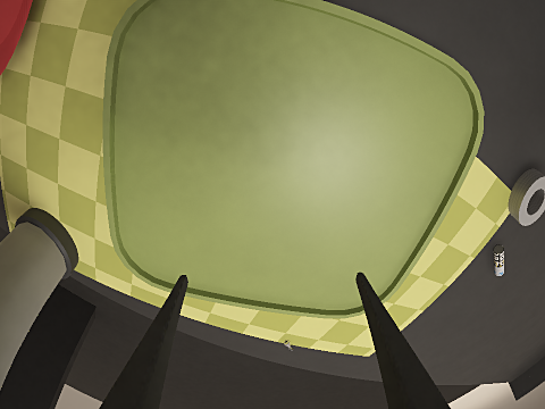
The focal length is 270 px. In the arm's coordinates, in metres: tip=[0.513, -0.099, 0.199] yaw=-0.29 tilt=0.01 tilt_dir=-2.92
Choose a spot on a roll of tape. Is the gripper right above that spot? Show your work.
Roll of tape: pixel (523, 193)
Spot straight below the gripper: (272, 177)
Gap right in the image ≈ 0.250 m
Gap up in the image ≈ -0.005 m
Image right, in the arm's axes = (cos(yaw), sin(yaw)) = (cos(-0.29), sin(-0.29)) = (0.958, -0.286)
Image up, in the arm's axes = (-sin(yaw), cos(yaw)) = (0.286, 0.958)
Move = gap right × image right + gap up × image up = 0.250 × (0.958, -0.286) + (-0.005) × (0.286, 0.958) = (0.238, -0.076) m
New position = tip + move = (0.513, -0.099) + (0.238, -0.076) = (0.751, -0.175) m
Length of the move = √(0.238² + (-0.076)²) = 0.250 m
Lined up (within 0.02 m)? 0.250 ≥ 0.02, so no
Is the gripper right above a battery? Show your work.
Battery: pixel (499, 260)
Spot straight below the gripper: (272, 177)
Gap right in the image ≈ 0.268 m
Gap up in the image ≈ -0.096 m
Image right, in the arm's axes = (cos(yaw), sin(yaw)) = (cos(-0.29), sin(-0.29)) = (0.958, -0.286)
Image up, in the arm's axes = (-sin(yaw), cos(yaw)) = (0.286, 0.958)
Move = gap right × image right + gap up × image up = 0.268 × (0.958, -0.286) + (-0.096) × (0.286, 0.958) = (0.229, -0.169) m
New position = tip + move = (0.513, -0.099) + (0.229, -0.169) = (0.742, -0.268) m
Length of the move = √(0.229² + (-0.169)²) = 0.285 m
Lined up (within 0.02 m)? 0.285 ≥ 0.02, so no
